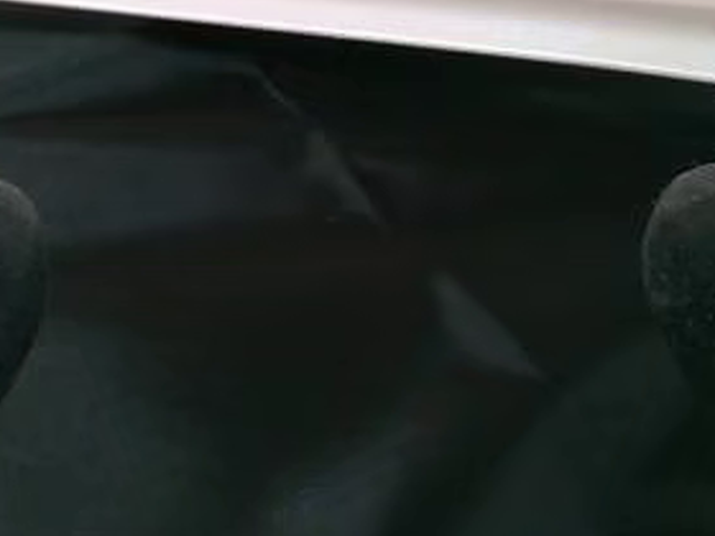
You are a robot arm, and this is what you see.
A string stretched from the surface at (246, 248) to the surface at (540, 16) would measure ten centimetres.
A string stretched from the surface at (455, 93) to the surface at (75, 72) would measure twelve centimetres.
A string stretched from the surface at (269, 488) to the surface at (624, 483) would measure six centimetres.
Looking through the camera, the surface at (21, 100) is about thirty-one centimetres away.
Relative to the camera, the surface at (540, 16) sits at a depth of twenty-eight centimetres.
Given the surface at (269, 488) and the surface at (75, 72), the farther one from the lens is the surface at (75, 72).
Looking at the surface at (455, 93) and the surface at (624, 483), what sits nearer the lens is the surface at (624, 483).
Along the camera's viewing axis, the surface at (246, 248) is twenty-five centimetres out.
